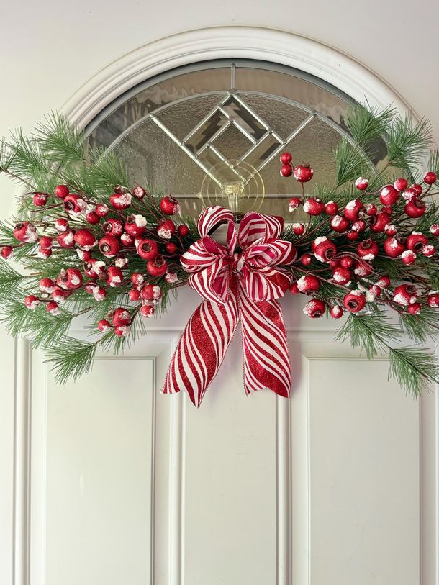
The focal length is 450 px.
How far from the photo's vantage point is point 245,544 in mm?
848

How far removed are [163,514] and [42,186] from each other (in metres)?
0.66

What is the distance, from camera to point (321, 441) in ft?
2.80

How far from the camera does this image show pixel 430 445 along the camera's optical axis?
850 millimetres

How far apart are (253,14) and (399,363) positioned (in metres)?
0.73

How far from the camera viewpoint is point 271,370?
812 mm

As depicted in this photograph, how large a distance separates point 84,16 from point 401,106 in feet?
2.14

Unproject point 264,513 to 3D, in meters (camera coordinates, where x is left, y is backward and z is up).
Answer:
(-0.09, -0.85, -0.43)

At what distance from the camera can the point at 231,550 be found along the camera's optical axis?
85 centimetres

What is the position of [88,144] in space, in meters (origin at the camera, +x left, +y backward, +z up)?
(0.26, -0.92, 0.29)

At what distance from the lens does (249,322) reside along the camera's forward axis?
2.67 ft

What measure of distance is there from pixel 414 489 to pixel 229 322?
48cm

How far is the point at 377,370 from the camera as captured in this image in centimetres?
86

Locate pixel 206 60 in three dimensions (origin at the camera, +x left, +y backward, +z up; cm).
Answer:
(3, -94, 47)

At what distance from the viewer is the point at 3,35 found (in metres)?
0.96

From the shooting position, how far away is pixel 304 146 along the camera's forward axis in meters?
0.93

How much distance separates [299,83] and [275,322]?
499 mm

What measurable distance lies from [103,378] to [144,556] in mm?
356
